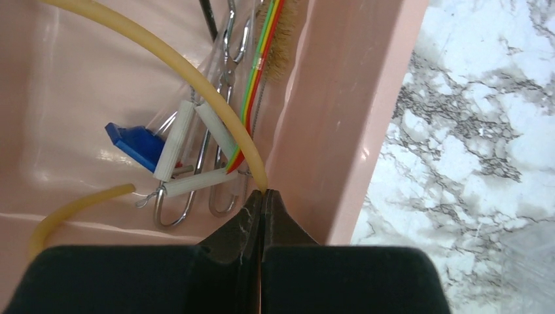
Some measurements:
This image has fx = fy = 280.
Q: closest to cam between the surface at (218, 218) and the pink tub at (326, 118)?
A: pink tub at (326, 118)
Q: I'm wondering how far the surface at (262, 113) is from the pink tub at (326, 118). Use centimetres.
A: 9.5
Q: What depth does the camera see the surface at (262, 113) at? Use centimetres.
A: 23.2
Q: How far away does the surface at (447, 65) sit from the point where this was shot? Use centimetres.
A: 27.5
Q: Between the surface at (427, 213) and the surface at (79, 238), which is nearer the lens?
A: surface at (79, 238)
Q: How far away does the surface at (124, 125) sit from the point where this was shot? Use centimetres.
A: 22.2
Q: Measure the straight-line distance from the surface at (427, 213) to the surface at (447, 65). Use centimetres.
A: 15.6
